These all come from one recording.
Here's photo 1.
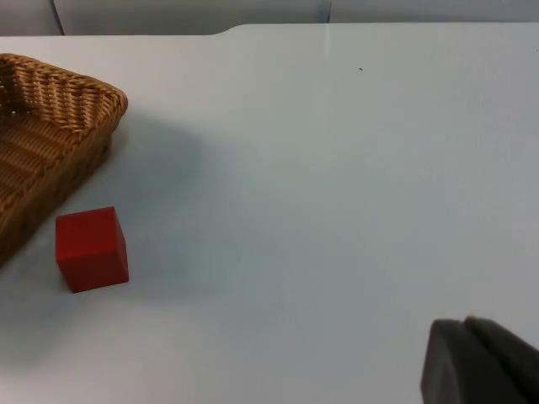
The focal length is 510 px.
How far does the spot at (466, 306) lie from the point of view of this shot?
Somewhere near 43.8 cm.
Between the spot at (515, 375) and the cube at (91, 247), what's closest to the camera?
The closer one is the spot at (515, 375).
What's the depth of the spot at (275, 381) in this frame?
It's 39.5 cm away.
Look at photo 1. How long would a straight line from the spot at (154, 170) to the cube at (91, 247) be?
It comes to 15.1 cm.
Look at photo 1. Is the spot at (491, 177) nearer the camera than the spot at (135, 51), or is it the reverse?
The spot at (491, 177) sits closer.
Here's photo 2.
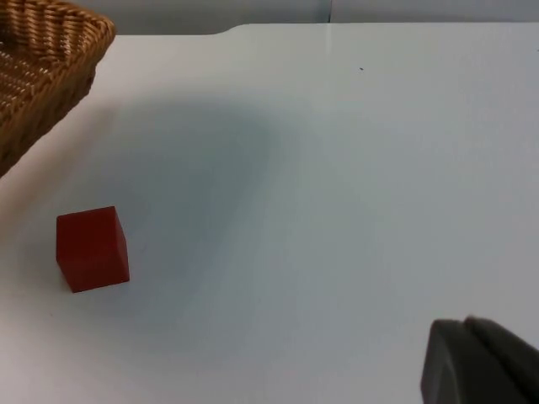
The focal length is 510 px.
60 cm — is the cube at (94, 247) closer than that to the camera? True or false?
true
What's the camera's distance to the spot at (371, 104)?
That's 62.0 cm.
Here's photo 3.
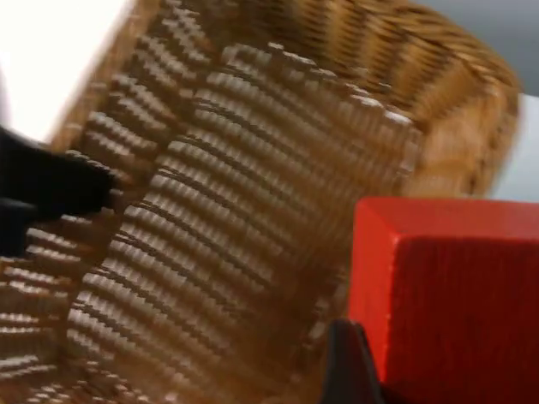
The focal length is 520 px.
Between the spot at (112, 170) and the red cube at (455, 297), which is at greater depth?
The farther one is the spot at (112, 170).
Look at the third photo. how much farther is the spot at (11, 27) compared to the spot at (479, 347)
Roughly 43.5 cm farther from the camera.
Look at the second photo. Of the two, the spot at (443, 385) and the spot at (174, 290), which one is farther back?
The spot at (174, 290) is farther.
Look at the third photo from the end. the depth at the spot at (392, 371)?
About 40.1 cm from the camera.
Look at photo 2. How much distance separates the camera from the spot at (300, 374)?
The depth is 39.7 cm.
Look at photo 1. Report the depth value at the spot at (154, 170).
Roughly 54.7 cm.
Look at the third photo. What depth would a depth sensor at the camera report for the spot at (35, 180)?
The camera is 25.5 cm from the spot at (35, 180).
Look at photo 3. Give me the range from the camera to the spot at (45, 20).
The spot at (45, 20) sits about 52.2 cm away.
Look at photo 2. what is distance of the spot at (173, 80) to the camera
About 65.3 cm from the camera.
